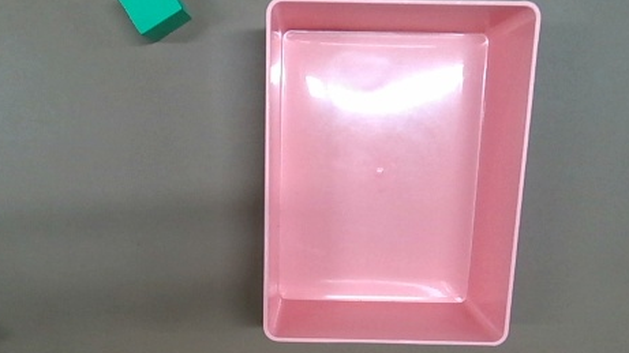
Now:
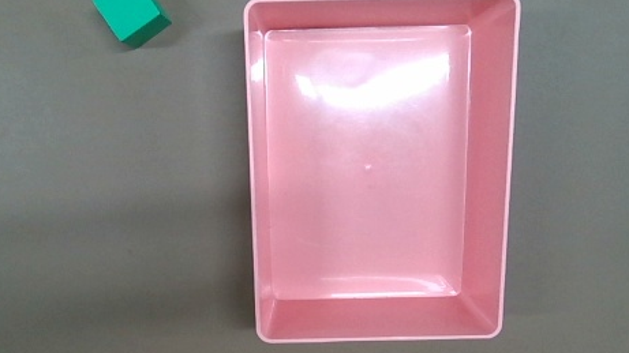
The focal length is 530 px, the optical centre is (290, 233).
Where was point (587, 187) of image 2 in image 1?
[596, 200]
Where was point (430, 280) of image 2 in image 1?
[437, 286]
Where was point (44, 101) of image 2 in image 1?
[60, 91]
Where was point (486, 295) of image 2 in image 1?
[493, 302]
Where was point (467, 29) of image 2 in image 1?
[484, 38]
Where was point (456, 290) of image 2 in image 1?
[462, 297]
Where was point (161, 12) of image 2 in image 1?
[182, 8]
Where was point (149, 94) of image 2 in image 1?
[165, 89]
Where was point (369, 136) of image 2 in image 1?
[382, 140]
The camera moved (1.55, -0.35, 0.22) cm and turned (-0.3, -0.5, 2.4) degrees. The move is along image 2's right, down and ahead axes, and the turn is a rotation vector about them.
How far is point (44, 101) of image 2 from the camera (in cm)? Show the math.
Same point in image 1: (60, 91)
Lens distortion: small
With the camera's turn undone = (60, 91) rotated by (0.3, 0.5, -2.4) degrees = (59, 98)
Disparity in x = 59 − 44 = 15 px
Pixels from centre = 59 − 290 = -231 px
Depth = (focal length × move right − pixels from centre × move ahead) / disparity = (530 × 1.55 − (-231) × 0.22) / 15 = (821.5 − (-50.82)) / 15 = 872.32 / 15 = 58.2 cm
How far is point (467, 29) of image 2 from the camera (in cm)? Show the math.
Same point in image 1: (484, 38)
Lens distortion: small
With the camera's turn undone = (484, 38) rotated by (0.3, 0.5, -2.4) degrees = (481, 26)
Disparity in x = 481 − 467 = 14 px
Pixels from centre = 481 − 290 = 191 px
Depth = (focal length × move right − pixels from centre × move ahead) / disparity = (530 × 1.55 − 191 × 0.22) / 14 = (821.5 − 42.02) / 14 = 779.48 / 14 = 55.7 cm
